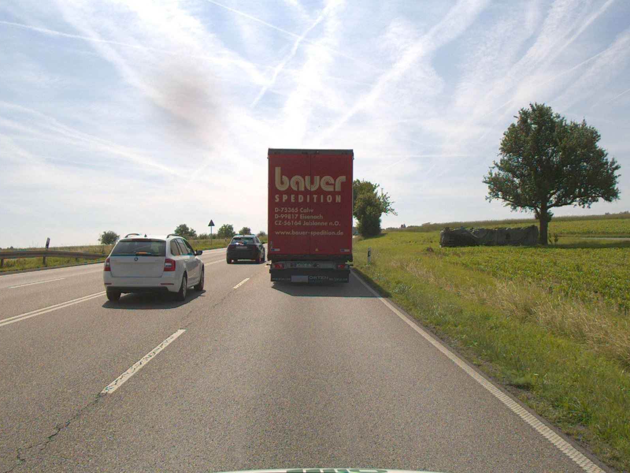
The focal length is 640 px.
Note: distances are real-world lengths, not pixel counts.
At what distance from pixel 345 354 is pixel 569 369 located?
8.80ft

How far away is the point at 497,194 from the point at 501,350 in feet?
165

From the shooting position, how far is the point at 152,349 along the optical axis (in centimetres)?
840

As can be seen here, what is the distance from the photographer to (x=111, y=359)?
775 cm

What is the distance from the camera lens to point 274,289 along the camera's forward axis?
57.8 feet

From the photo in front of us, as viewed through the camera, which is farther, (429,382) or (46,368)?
(46,368)

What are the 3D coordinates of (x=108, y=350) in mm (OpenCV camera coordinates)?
(-2727, 1435, 8361)

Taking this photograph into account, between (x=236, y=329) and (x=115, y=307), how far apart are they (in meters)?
4.09

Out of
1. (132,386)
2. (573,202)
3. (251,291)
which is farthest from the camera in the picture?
(573,202)

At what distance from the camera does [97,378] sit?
672 cm

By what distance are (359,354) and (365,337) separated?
4.44ft

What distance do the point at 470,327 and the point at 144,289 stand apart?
649cm

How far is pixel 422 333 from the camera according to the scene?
996 centimetres

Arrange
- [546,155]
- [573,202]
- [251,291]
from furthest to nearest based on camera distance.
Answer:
[573,202] → [546,155] → [251,291]

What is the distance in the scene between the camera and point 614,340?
29.6ft

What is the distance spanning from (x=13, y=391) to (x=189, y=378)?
5.75 feet

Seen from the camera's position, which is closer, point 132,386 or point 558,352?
point 132,386

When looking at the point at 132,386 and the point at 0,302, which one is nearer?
the point at 132,386

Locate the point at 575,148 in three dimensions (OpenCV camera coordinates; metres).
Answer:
(20.67, -6.70, 50.91)

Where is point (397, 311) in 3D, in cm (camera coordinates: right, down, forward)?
(168, 144, 1296)

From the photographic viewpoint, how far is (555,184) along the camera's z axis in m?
52.9

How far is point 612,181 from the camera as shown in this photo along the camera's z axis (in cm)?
5402

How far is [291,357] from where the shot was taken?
7.96 m
